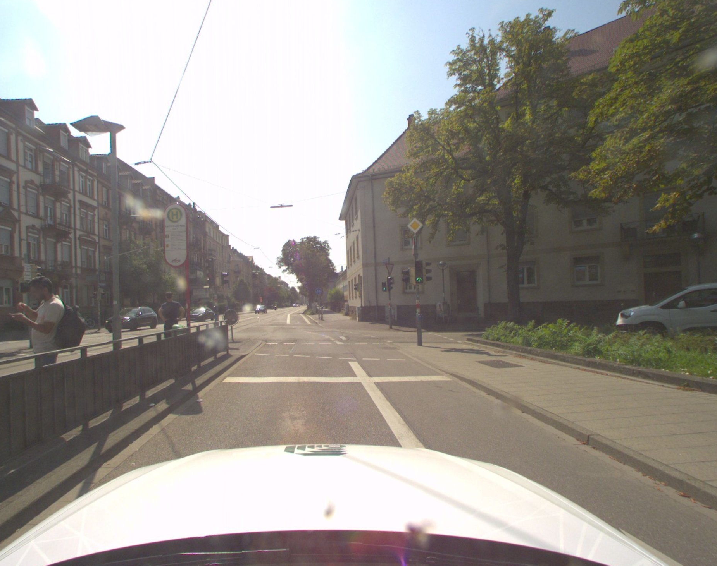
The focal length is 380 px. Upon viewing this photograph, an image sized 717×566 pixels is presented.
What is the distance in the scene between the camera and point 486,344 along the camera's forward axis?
12494 mm

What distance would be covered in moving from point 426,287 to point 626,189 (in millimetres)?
18425

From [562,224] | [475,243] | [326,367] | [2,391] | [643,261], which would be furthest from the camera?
[475,243]

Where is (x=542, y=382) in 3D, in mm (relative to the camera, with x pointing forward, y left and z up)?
(6871, -3115, -1716)

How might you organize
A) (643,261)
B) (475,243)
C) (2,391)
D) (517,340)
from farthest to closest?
(475,243)
(643,261)
(517,340)
(2,391)

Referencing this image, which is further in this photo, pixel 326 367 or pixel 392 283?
pixel 392 283

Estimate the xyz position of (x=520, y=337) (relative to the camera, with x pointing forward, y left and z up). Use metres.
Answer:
(10.94, -4.37, -1.50)

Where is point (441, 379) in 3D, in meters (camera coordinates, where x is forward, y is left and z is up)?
(7.63, -1.59, -1.91)

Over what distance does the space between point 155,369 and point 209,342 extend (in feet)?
10.5

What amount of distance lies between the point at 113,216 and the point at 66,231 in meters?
33.6

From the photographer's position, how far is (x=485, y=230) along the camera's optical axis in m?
21.7

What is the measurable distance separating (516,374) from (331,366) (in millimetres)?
4083

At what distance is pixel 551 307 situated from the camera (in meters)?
23.5

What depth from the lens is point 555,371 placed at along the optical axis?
7941 mm

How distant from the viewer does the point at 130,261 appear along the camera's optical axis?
37118 mm

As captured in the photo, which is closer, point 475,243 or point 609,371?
point 609,371

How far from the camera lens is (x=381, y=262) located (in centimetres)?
2712

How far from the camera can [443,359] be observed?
33.9 ft

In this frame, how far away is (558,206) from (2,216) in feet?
121

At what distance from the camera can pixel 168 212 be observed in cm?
783

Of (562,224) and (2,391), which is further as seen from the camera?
(562,224)

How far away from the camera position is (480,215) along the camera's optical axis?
2151 cm

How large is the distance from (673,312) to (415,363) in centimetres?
827
